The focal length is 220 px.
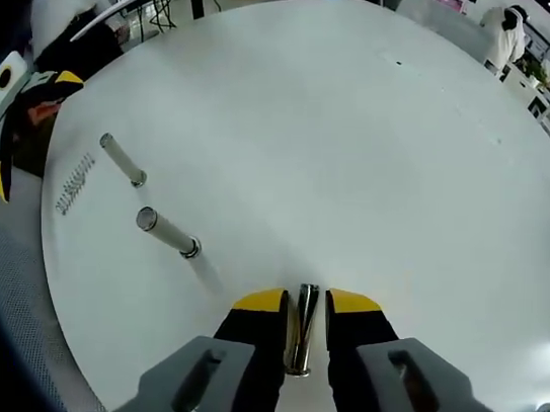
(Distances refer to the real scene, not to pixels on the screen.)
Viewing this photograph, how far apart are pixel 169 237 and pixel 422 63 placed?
47.8 centimetres

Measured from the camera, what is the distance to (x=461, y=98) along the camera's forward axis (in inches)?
8.91

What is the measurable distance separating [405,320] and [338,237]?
0.077m

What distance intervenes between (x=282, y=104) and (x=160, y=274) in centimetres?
18.4

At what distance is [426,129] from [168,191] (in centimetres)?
26.7

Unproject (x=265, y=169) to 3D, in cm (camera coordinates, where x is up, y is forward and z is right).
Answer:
(2.8, 16.3, -0.7)

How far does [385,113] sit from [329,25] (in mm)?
315

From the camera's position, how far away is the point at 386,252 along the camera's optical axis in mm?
131

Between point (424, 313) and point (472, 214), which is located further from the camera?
point (472, 214)

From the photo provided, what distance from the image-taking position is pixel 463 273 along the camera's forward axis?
11.7 centimetres

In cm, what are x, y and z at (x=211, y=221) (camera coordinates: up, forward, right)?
(-1.1, 14.6, -4.5)

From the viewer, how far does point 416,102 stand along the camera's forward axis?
0.206 m

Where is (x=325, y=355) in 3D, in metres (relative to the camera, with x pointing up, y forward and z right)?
(-0.093, 0.105, 0.028)

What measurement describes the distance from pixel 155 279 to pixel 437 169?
257 mm

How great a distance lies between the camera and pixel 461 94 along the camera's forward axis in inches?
9.18

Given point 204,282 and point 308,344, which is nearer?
point 308,344

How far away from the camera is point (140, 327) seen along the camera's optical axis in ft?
0.368

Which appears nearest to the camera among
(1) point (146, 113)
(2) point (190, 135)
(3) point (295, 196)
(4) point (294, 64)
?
(3) point (295, 196)

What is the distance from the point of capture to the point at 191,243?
0.130 m

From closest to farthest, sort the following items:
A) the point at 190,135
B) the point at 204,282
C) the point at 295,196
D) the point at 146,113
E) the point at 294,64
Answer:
the point at 204,282 < the point at 295,196 < the point at 190,135 < the point at 146,113 < the point at 294,64

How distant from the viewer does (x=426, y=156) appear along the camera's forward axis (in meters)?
0.167

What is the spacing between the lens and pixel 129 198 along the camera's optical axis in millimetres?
156

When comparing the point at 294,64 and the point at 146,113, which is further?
the point at 294,64
